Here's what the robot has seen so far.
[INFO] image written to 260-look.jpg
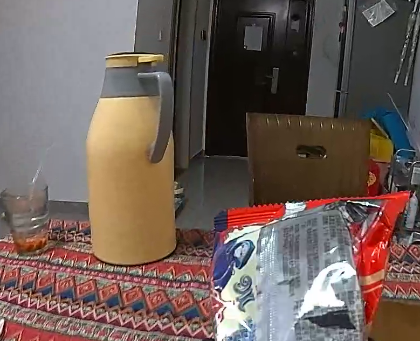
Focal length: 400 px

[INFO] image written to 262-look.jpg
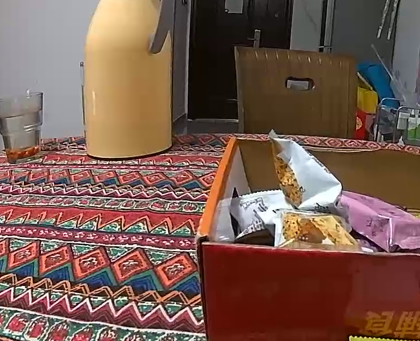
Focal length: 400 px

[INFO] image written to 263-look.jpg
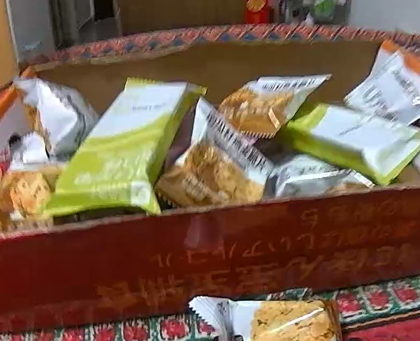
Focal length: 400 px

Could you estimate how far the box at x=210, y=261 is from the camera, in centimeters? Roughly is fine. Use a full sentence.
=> Relative to the camera, the box at x=210, y=261 sits at a depth of 17 centimetres.
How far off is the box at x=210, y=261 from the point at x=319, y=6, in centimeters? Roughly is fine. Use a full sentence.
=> Taking depth into account, the point at x=319, y=6 and the box at x=210, y=261 are 192 centimetres apart.
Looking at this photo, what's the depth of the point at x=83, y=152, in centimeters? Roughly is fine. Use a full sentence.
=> The distance from the camera to the point at x=83, y=152 is 19 centimetres.
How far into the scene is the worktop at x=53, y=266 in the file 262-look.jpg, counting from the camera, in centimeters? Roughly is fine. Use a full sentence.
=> The range from the camera to the worktop at x=53, y=266 in the file 262-look.jpg is 31 centimetres.
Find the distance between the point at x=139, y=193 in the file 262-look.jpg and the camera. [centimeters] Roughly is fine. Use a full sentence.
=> Measured from the camera, the point at x=139, y=193 in the file 262-look.jpg is 46 centimetres away.
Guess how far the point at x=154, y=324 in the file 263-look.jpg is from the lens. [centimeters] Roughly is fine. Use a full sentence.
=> Along the camera's viewing axis, the point at x=154, y=324 in the file 263-look.jpg is 19 centimetres out.
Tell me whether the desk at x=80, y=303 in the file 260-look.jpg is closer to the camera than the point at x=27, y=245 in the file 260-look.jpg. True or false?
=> True
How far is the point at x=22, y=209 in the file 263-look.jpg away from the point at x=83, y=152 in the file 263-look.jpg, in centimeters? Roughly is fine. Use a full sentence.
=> The segment joining the point at x=22, y=209 in the file 263-look.jpg and the point at x=83, y=152 in the file 263-look.jpg has a length of 4 centimetres.
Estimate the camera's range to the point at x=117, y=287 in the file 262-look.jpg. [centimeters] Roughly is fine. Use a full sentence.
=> By my estimate, the point at x=117, y=287 in the file 262-look.jpg is 28 centimetres from the camera.
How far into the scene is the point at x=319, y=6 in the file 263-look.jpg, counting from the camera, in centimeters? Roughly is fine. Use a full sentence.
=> The camera is separated from the point at x=319, y=6 in the file 263-look.jpg by 182 centimetres.
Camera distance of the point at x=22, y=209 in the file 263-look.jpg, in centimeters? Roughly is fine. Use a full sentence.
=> By my estimate, the point at x=22, y=209 in the file 263-look.jpg is 17 centimetres from the camera.
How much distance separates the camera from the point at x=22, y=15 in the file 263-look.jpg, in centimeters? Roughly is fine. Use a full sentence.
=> The point at x=22, y=15 in the file 263-look.jpg appears at a camera distance of 256 centimetres.
